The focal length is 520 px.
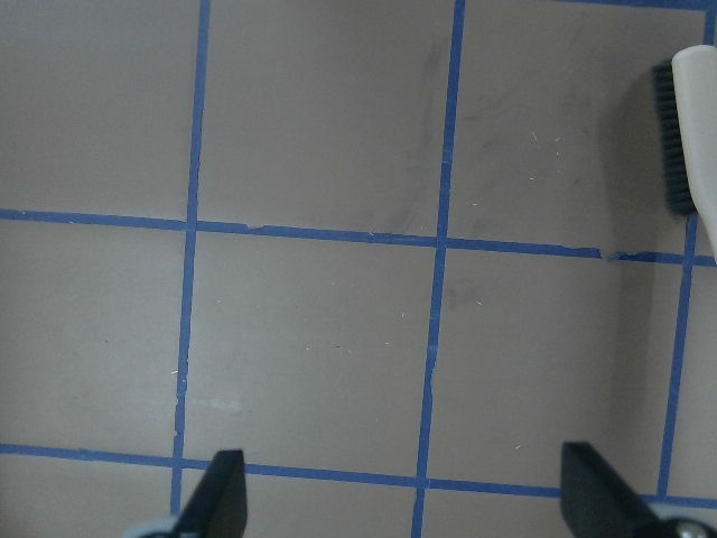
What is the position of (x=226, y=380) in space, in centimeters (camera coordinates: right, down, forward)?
(-13.2, 10.8, 51.4)

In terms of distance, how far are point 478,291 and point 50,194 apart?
0.428m

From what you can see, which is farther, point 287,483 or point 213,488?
point 287,483

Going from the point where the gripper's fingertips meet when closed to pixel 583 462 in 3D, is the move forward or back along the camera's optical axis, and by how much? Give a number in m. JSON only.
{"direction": "back", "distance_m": 0.029}

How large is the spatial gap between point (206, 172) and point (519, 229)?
0.305 meters

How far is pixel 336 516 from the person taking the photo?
0.520m

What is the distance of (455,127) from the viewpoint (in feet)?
1.617

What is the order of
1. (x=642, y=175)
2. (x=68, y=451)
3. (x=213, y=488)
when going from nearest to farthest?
1. (x=213, y=488)
2. (x=642, y=175)
3. (x=68, y=451)

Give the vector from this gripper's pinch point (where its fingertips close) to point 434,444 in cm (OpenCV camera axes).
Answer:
(6.1, 11.3, 35.2)

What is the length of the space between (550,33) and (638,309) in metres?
0.275

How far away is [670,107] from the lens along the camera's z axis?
18.95 inches

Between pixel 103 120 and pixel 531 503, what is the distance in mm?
562

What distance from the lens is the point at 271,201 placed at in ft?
1.648

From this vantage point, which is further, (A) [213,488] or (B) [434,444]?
(B) [434,444]

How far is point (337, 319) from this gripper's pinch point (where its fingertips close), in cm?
34.9

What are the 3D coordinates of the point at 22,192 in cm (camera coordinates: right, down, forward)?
(-33.1, -7.7, 50.9)

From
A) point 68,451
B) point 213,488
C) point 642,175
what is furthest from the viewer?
point 68,451

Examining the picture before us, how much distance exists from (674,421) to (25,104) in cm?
70.4

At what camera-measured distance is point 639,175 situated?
0.490 m

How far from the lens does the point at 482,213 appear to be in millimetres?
497

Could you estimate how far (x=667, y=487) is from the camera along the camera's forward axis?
0.508 metres

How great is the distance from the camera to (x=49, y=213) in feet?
1.670

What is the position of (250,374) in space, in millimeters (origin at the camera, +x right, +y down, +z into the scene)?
(-108, 103, 513)

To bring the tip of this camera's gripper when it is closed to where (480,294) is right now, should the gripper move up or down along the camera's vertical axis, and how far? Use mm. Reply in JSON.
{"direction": "up", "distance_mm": 35}

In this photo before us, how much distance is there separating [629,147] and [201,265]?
42.4 centimetres

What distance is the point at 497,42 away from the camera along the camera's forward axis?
0.486 meters
